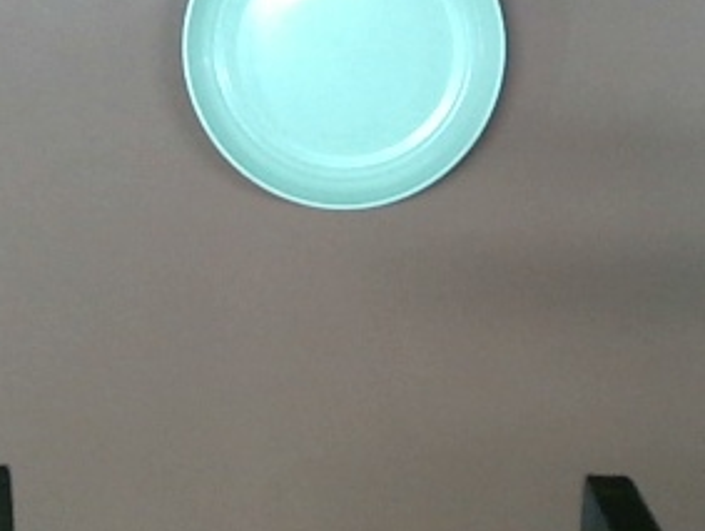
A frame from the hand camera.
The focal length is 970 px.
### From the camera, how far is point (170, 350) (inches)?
Around 26 inches.

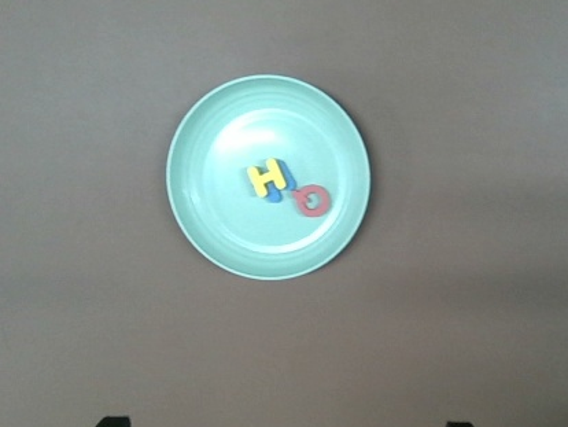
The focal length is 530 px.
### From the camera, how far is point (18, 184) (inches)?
Around 23 inches.

